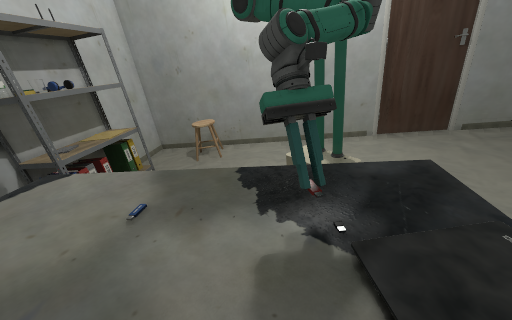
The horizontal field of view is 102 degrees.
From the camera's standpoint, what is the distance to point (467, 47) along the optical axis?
2190 millimetres

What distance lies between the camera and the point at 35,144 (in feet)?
5.674

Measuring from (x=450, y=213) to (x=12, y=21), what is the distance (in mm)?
2293

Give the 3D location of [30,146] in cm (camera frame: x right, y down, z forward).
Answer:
(-182.2, -10.9, 169.7)

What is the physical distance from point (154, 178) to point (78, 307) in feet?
1.268

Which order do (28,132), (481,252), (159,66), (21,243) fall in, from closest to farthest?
(481,252) → (21,243) → (28,132) → (159,66)

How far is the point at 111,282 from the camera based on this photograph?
32.4 cm

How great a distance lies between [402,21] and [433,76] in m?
0.703

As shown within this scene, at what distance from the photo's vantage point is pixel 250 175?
58.2 cm

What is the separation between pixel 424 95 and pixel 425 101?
2.93 inches

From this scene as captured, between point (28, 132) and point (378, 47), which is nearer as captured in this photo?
point (28, 132)

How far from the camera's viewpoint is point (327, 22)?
427 mm

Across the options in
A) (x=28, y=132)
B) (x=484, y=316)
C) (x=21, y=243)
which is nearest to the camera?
(x=484, y=316)

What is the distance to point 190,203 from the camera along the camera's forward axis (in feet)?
1.621

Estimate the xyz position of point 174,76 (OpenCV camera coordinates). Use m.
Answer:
(-1.092, -1.119, 2.815)

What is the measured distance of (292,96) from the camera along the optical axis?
1.194 feet

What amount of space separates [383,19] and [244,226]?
2757 millimetres

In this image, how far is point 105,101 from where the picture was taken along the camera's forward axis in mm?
2379

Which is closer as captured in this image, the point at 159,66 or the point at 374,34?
the point at 374,34

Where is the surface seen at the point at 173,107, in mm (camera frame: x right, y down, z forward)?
(-1181, -752, 3007)

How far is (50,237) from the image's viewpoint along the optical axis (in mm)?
445

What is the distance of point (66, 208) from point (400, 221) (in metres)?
0.765

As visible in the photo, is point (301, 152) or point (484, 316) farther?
point (301, 152)
